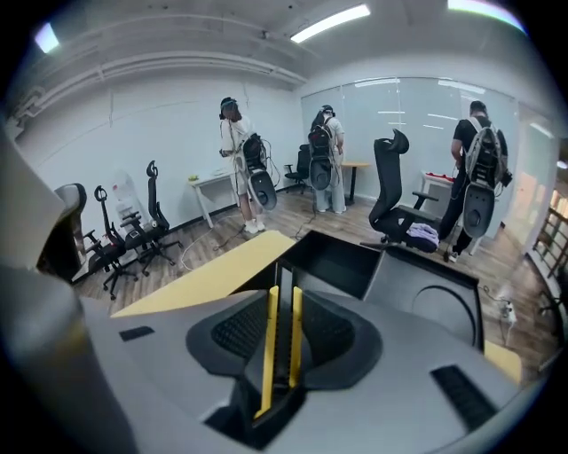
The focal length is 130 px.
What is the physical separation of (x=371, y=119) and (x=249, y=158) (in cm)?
229.4

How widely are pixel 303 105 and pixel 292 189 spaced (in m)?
2.082

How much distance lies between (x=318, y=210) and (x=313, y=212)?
0.293ft

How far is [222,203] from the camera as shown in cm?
245.1

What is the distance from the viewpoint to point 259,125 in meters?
2.339

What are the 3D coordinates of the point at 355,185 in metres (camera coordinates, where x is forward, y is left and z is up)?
(2.542, -1.463, 0.835)

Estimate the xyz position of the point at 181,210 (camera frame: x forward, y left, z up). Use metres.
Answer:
(1.980, 1.777, 0.266)

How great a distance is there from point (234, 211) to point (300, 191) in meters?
1.561

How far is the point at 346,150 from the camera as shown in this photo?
2.354 m

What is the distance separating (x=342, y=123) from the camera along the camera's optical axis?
215.6 cm

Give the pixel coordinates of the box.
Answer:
(342, 258)

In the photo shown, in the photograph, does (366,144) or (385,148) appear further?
(366,144)

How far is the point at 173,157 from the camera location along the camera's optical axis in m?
1.628

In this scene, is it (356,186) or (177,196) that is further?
(356,186)

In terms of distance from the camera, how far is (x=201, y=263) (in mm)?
1296

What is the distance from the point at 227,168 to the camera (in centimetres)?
216.3

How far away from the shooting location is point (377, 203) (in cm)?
94.5

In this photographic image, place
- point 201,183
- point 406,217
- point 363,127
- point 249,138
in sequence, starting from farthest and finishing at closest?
point 363,127 > point 201,183 > point 249,138 > point 406,217
